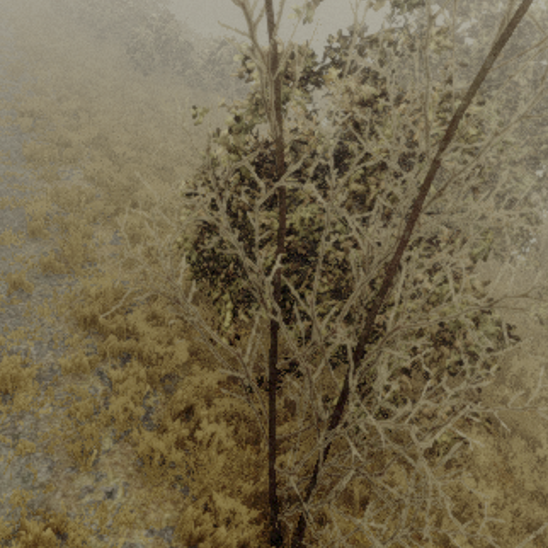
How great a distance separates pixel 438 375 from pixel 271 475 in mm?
2630

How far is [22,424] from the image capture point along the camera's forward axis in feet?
23.4

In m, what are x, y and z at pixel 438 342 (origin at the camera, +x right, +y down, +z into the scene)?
(2.29, 0.90, 7.59)

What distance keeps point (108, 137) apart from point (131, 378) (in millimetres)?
10736

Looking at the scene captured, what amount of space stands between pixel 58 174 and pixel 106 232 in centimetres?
314

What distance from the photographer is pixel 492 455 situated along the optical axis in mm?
8561

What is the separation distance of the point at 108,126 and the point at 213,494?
43.4ft

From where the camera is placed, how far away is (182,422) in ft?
23.7

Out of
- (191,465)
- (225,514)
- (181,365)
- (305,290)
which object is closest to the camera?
(225,514)

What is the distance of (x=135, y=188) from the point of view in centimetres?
1362

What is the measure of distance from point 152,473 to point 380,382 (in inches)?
136

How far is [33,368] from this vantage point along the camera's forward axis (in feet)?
25.2

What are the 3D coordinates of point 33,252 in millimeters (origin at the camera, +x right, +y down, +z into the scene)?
(-4468, -482, 10531)

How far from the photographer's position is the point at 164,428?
7339 mm

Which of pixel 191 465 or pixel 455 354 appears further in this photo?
pixel 455 354

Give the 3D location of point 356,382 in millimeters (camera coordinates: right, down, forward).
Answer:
(730, 897, 4838)

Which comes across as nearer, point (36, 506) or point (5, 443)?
point (36, 506)

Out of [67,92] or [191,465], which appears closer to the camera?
[191,465]

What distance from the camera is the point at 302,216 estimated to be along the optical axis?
653cm

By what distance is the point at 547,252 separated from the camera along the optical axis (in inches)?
559

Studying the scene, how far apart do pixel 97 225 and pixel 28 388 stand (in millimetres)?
5081

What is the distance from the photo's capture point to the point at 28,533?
5899 millimetres

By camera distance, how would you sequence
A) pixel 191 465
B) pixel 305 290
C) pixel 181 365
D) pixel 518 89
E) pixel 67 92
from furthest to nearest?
pixel 67 92 → pixel 518 89 → pixel 181 365 → pixel 305 290 → pixel 191 465
